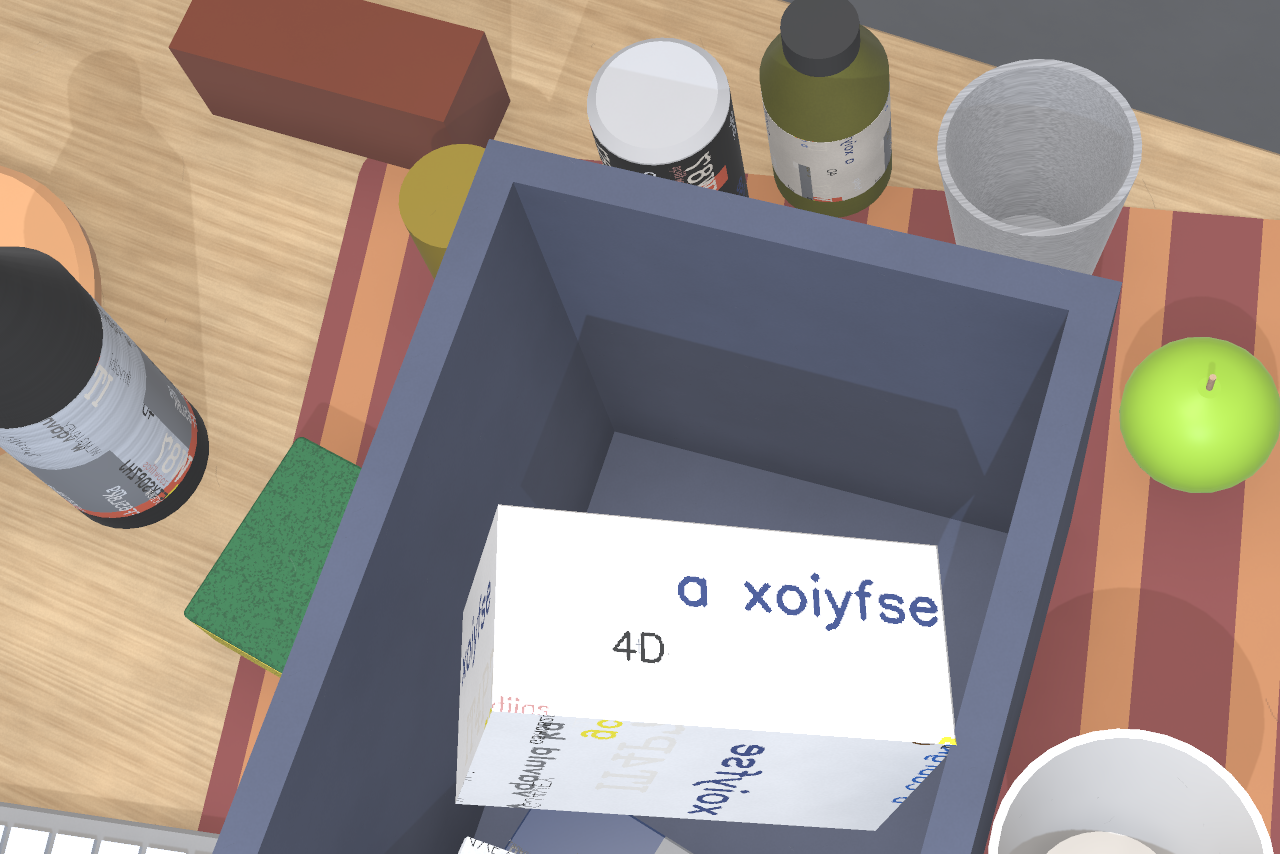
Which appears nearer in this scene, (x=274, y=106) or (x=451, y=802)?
(x=451, y=802)

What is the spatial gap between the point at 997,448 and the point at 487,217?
0.21 meters

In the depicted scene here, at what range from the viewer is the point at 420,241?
2.515 feet

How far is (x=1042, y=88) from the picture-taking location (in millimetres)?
748

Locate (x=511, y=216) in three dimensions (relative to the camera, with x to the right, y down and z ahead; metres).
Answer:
(-0.041, -0.066, 0.622)

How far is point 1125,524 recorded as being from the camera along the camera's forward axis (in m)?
0.78

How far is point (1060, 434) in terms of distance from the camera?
22.09 inches

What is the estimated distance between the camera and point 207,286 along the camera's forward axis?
2.860 feet

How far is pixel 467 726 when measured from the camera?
0.56m

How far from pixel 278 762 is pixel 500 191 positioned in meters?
0.19

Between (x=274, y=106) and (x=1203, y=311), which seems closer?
(x=1203, y=311)

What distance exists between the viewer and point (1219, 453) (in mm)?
732

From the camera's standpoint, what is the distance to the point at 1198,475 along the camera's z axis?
29.11 inches

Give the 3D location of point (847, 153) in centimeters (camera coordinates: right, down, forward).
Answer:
(8.3, -11.0, 79.1)

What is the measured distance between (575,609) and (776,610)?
0.185ft

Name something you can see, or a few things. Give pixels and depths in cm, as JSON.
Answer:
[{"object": "cup", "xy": [1038, 162], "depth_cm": 79.1}, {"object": "bottle", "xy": [827, 109], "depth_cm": 76.5}]

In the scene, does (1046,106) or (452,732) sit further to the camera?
(1046,106)

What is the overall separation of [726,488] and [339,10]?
265mm
